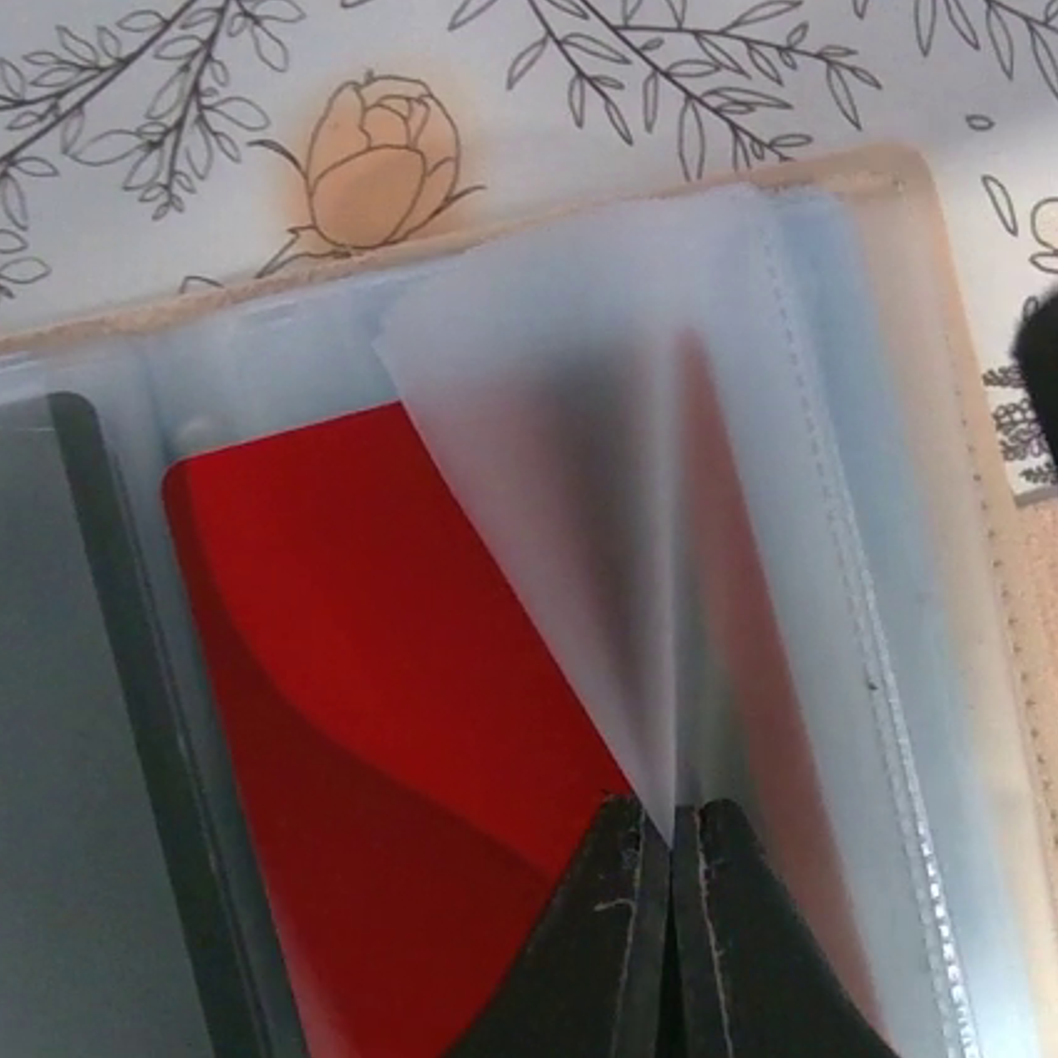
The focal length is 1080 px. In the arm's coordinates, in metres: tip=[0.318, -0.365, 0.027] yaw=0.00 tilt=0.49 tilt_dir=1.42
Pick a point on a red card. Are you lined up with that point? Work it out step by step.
Red card: at (426, 767)
Going straight down, the gripper lands at: (664, 813)
Offset right in the image: about -0.023 m
Offset up in the image: about 0.007 m
Image right, in the arm's axes = (cos(yaw), sin(yaw)) = (cos(0.00), sin(0.00)) = (1.000, 0.000)
Image up, in the arm's axes = (-sin(yaw), cos(yaw)) = (0.000, 1.000)
Move = offset right * image right + offset up * image up = -0.023 * (1.000, 0.000) + 0.007 * (0.000, 1.000) = (-0.023, 0.007) m
Target = tip + move = (0.318, -0.365) + (-0.023, 0.007) = (0.295, -0.358) m
Length of the move = sqrt((-0.023)^2 + 0.007^2) = 0.024 m
Lined up (within 0.02 m)? 0.024 >= 0.02, so no
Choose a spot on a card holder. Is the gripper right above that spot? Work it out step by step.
Card holder: at (690, 352)
Going straight down, the gripper lands at: (664, 813)
Offset right in the image: about 0.004 m
Offset up in the image: about 0.048 m
Image right, in the arm's axes = (cos(yaw), sin(yaw)) = (cos(0.00), sin(0.00)) = (1.000, 0.000)
Image up, in the arm's axes = (-sin(yaw), cos(yaw)) = (0.000, 1.000)
Move = offset right * image right + offset up * image up = 0.004 * (1.000, 0.000) + 0.048 * (0.000, 1.000) = (0.004, 0.048) m
Target = tip + move = (0.318, -0.365) + (0.004, 0.048) = (0.322, -0.317) m
Length of the move = sqrt(0.004^2 + 0.048^2) = 0.048 m
Lined up (within 0.02 m)? 0.048 >= 0.02, so no
